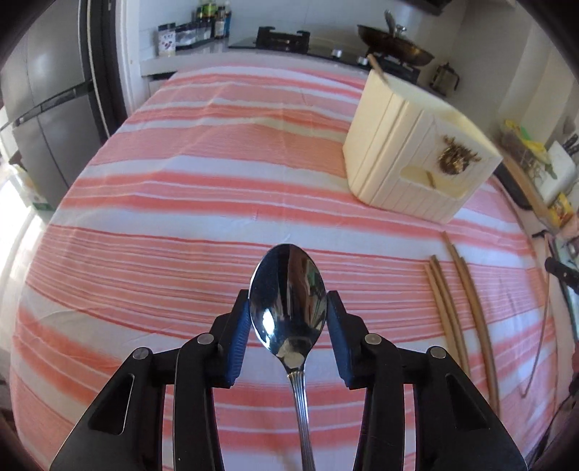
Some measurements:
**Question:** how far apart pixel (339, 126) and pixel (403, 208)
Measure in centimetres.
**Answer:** Close to 18.4 cm.

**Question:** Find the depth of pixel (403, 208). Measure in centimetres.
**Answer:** Its depth is about 22.8 cm.

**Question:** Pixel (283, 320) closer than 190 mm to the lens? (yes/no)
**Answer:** Yes.

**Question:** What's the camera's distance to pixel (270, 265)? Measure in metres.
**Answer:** I'd say 0.108 m.

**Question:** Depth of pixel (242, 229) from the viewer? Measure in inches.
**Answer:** Close to 7.4 in.

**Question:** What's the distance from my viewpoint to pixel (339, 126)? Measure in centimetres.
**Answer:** About 32.5 cm.

